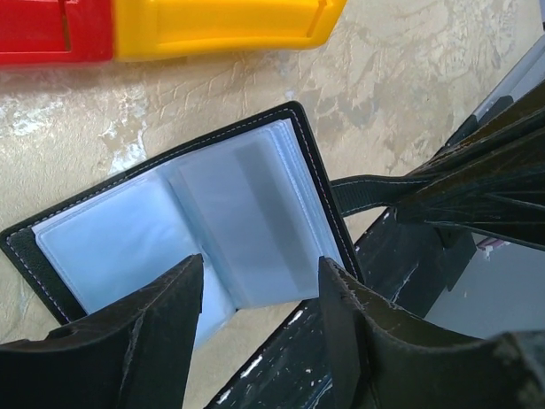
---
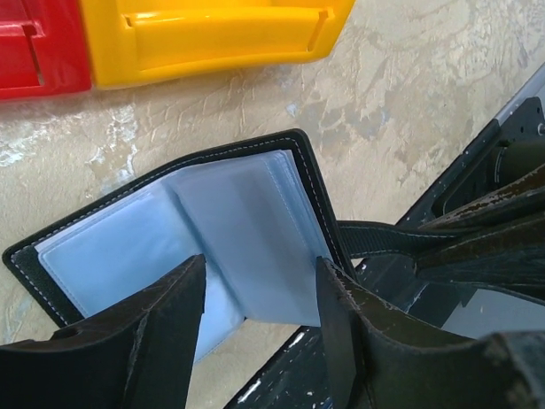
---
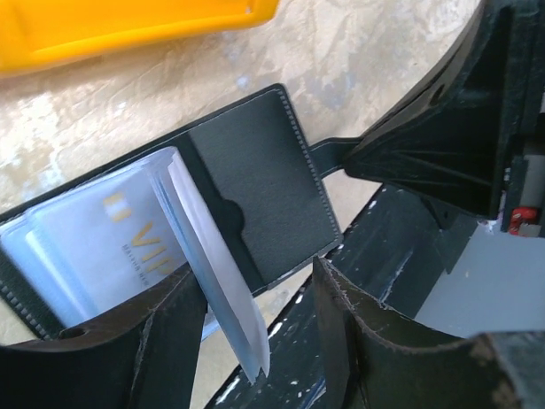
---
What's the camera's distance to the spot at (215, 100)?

Roughly 183 mm from the viewpoint.

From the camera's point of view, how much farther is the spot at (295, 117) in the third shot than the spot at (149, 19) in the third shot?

Something like 59 mm.

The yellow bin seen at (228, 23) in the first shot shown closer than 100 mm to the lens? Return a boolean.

false

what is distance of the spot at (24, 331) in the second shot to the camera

Somewhere near 151 mm.

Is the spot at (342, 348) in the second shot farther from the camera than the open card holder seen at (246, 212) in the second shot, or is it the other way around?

I'd go with the open card holder seen at (246, 212) in the second shot.

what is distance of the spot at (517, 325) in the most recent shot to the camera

It's 417 mm away.

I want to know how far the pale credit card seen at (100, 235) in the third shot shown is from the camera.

Approximately 149 mm.

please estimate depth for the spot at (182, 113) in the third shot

Estimated at 174 mm.

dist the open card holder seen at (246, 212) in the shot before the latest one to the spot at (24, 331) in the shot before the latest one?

My estimate is 110 mm.

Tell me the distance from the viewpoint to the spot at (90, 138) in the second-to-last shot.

The spot at (90, 138) in the second-to-last shot sits about 159 mm away.

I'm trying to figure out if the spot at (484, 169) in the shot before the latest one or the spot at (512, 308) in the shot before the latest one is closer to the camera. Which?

Going with the spot at (484, 169) in the shot before the latest one.

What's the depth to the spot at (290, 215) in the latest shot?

That's 194 mm.

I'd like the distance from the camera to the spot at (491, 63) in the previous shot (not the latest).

It's roughly 329 mm from the lens.

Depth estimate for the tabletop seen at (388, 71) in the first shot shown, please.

That's 282 mm.

